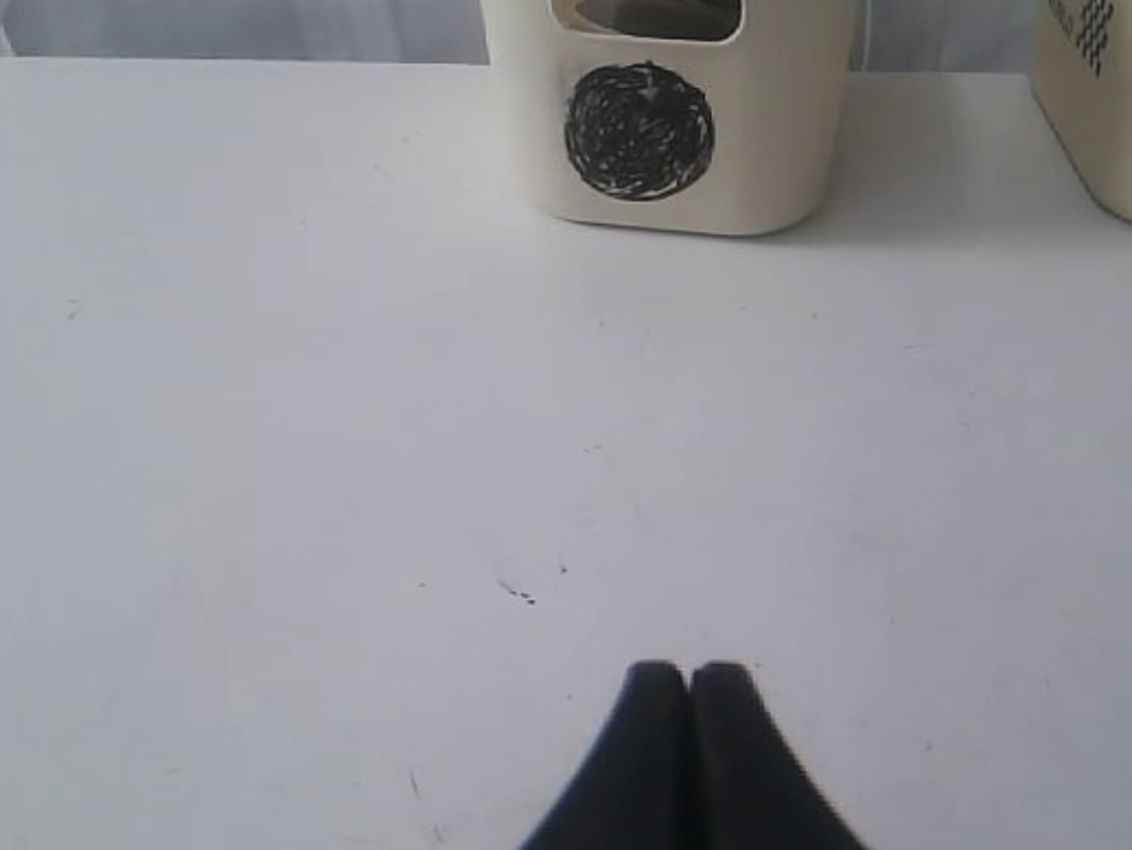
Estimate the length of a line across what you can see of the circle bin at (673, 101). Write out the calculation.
Real size ≈ 14.7 cm
Edge pixels: (506, 105), (839, 105)
Apparent size = 839 - 506 = 333 px
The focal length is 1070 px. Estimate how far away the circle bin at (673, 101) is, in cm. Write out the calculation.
Depth = focal length × real size / apparent size = 1070 × 14.7 / 333 = 47.2 cm
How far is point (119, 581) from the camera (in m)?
0.328
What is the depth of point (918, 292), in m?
0.474
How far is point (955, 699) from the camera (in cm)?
30.0
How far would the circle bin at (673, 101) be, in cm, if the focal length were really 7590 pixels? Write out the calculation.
Depth = focal length × real size / apparent size = 7590 × 14.7 / 333 = 335.1 cm
